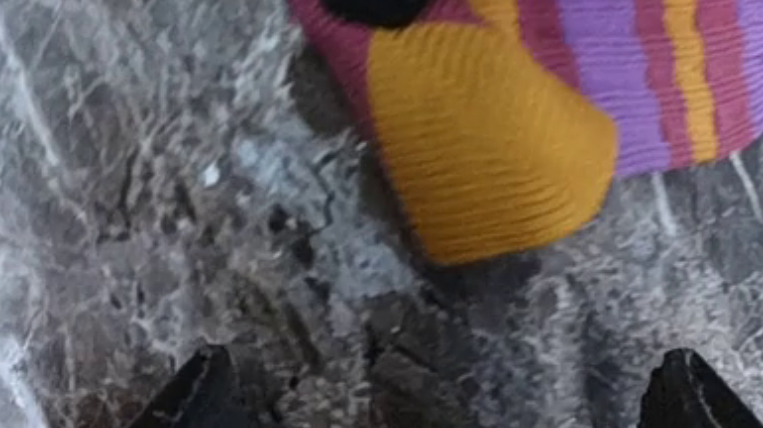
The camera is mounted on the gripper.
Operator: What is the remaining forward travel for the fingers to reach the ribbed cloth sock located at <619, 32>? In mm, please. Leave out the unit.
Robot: 81
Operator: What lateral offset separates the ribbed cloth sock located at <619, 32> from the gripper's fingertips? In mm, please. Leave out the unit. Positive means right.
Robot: 38
